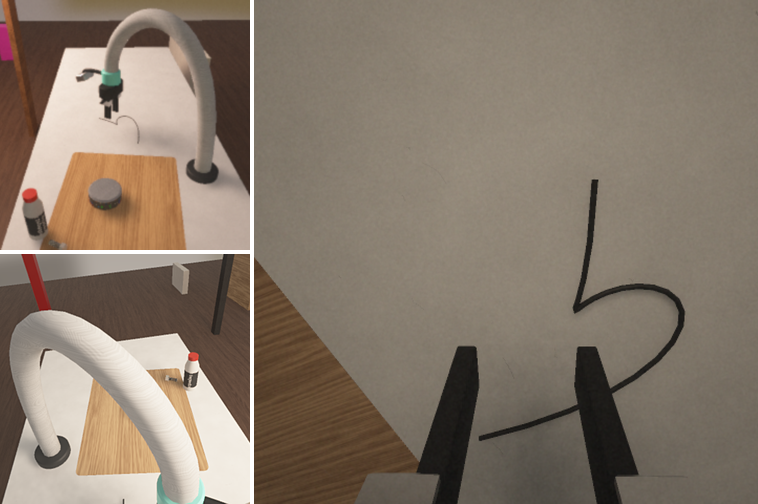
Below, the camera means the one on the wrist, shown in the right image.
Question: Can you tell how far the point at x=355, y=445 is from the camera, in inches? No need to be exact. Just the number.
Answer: 10

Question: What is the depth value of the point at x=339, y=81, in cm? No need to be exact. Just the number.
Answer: 15

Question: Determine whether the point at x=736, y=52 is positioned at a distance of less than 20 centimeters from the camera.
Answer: yep

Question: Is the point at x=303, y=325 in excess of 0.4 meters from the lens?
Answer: nope

